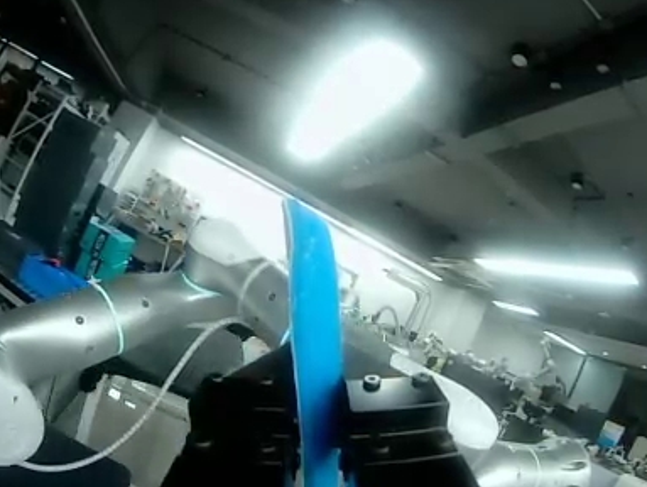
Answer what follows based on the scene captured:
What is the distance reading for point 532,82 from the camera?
5.344 feet

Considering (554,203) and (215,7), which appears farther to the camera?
(554,203)

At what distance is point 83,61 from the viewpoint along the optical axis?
11.000 ft

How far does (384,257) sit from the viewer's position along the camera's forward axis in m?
4.95

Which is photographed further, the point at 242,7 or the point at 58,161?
the point at 242,7

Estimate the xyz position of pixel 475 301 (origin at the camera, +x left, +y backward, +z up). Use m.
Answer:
(-2.322, -5.101, -0.935)

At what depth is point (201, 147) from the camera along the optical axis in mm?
4335

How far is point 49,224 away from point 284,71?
6.476 ft

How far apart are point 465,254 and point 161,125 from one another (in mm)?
4288

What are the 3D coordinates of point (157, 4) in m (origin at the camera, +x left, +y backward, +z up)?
(1.326, -2.136, 1.859)

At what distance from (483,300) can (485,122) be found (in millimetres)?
3819

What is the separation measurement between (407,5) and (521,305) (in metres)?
4.72

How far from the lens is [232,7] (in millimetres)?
2000

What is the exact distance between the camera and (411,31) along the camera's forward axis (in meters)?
1.72

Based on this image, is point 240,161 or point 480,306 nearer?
point 240,161

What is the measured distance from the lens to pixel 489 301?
504.6 cm

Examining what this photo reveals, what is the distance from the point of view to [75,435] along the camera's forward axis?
1119mm

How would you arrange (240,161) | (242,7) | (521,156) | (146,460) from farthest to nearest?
(240,161) > (521,156) > (242,7) > (146,460)

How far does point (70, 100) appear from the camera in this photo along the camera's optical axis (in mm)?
3303

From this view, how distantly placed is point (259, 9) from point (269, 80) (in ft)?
2.42

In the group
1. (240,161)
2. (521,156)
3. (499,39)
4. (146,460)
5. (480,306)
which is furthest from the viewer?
(480,306)

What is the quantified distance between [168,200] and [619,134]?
456.8 cm

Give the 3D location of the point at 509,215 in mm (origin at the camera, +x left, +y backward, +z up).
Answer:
(-1788, -3106, 231)
